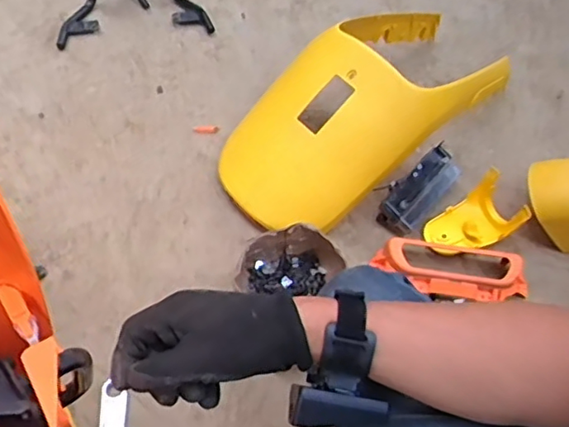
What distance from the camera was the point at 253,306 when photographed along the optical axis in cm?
41.2

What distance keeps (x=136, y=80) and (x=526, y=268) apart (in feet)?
2.80

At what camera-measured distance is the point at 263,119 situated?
3.449ft

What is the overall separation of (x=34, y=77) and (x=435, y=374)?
3.634ft

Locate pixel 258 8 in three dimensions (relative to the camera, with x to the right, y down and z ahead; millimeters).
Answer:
(-63, -492, 1418)

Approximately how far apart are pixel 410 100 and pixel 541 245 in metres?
0.36

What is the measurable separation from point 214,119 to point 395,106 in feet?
1.24

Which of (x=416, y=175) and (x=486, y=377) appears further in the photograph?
(x=416, y=175)

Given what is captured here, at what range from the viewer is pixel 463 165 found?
45.52 inches

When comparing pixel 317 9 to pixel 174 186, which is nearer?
pixel 174 186

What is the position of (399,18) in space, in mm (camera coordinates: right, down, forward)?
(242, -411, 1240)

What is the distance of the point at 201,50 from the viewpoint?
4.260 feet

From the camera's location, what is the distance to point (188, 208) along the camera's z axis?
42.29 inches

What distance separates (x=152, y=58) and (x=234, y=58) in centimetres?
17.9

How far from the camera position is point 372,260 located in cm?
101.6

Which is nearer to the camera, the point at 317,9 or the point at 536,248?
the point at 536,248

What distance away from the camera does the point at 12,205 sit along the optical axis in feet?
3.44

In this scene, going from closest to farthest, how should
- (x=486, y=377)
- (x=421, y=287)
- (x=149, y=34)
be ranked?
1. (x=486, y=377)
2. (x=421, y=287)
3. (x=149, y=34)

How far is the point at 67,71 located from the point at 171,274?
1.786ft

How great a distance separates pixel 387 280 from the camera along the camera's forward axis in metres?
0.50

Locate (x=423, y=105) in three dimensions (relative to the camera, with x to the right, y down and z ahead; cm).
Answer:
(24.2, -18.9, 102.6)

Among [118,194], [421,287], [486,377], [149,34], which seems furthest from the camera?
[149,34]

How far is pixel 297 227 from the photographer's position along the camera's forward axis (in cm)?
94.7
